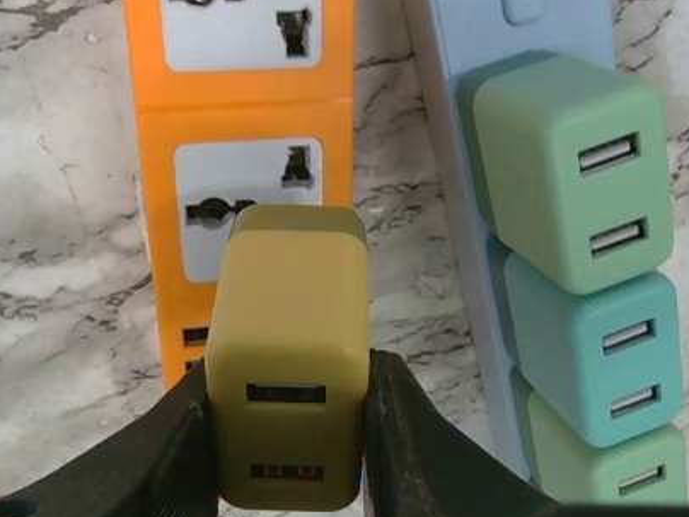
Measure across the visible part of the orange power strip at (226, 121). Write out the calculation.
Real size ~ 4.8 cm
Opposite edges: (137, 121), (352, 121)
Size in the image = 352 - 137 = 215 px
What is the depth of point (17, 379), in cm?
21.1
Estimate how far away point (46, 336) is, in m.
0.208
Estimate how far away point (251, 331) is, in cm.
11.6
